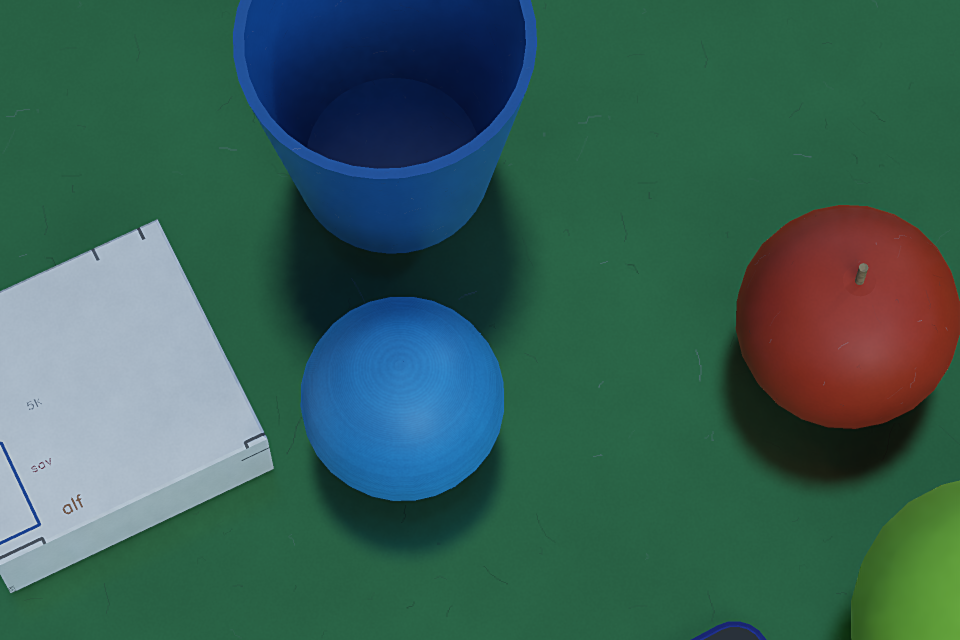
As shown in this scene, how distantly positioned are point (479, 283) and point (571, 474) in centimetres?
6.4

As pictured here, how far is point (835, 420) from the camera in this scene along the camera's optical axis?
86.7 centimetres

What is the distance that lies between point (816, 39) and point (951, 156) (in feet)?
0.18

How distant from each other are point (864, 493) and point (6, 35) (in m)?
0.29

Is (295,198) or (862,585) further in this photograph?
(295,198)

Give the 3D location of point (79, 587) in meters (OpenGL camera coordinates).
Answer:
(-0.113, -0.075, -0.882)

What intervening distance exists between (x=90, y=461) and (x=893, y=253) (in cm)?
22.8

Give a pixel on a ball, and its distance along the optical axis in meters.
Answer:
[402,398], 0.842 meters

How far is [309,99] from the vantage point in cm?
91.4

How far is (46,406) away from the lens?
34.21 inches

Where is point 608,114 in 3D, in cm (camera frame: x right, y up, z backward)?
(3.8, 6.1, -93.1)

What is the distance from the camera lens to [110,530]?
2.863 ft

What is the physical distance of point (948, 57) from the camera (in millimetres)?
937

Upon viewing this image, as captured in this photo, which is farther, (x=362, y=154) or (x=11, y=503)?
(x=362, y=154)

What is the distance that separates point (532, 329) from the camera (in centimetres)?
90.8

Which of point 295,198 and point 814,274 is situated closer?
point 814,274

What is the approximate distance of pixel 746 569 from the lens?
0.88 m

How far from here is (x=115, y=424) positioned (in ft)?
2.85
